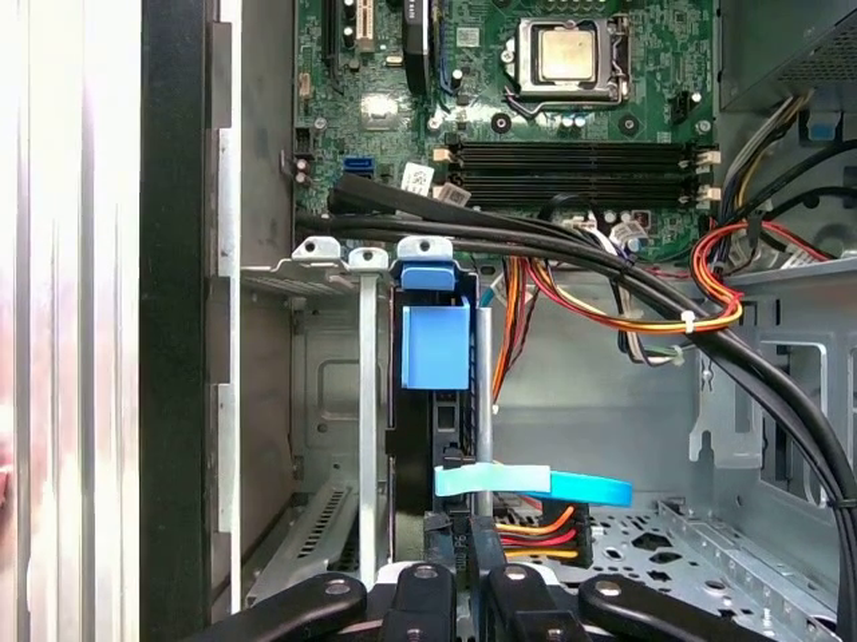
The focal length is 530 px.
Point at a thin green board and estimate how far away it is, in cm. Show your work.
Pixel: (671, 30)
Edges: (297, 106), (713, 106)
Span in pixels = 713 - 297 = 416 px
True span ~ 24.5 cm
Depth = focal length * true span / span in pixels = 530 * 24.5 / 416 = 31.2 cm
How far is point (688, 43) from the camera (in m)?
0.31
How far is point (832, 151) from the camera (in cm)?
28.8
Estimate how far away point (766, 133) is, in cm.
29.7
